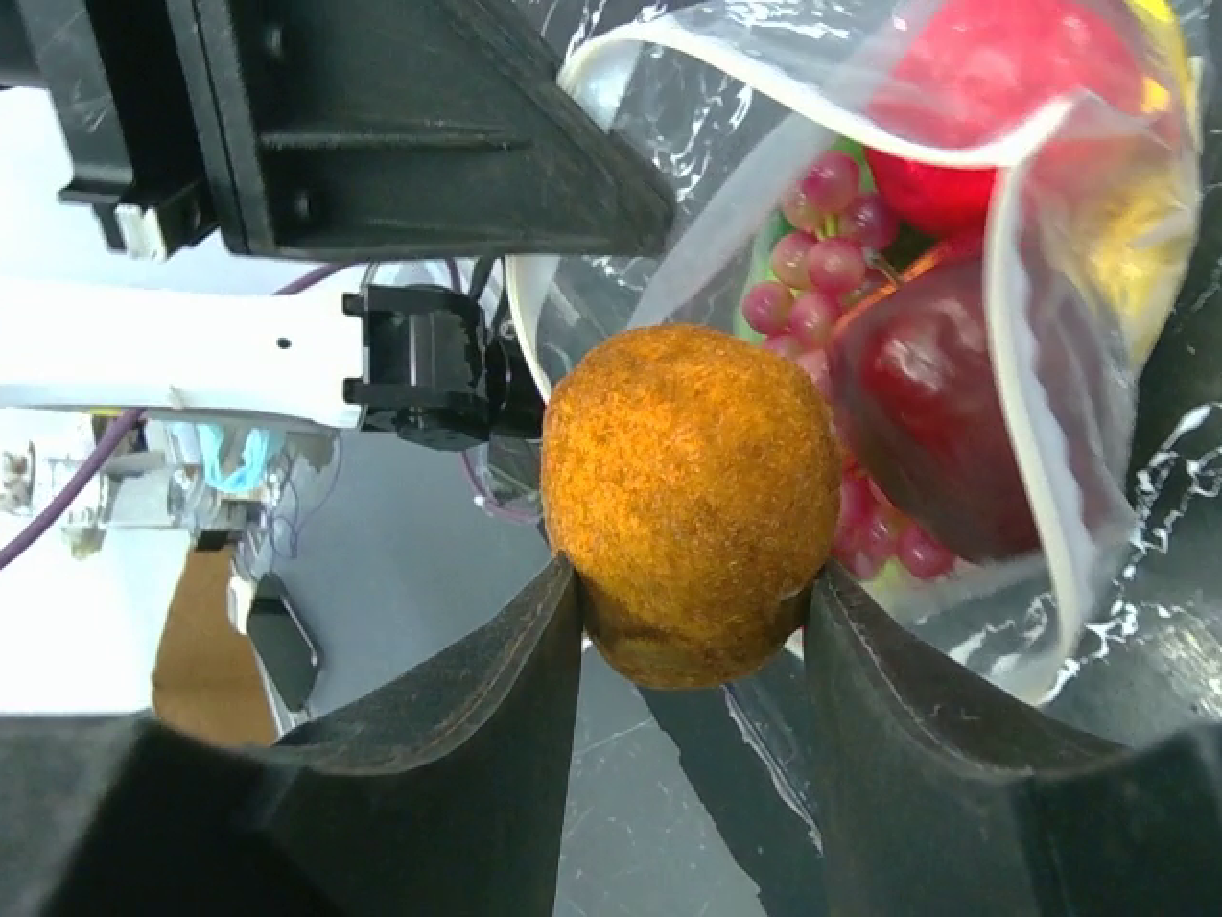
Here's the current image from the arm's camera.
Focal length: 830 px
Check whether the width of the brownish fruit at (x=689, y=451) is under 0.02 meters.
no
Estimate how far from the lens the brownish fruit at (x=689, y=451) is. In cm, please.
11.4 centimeters
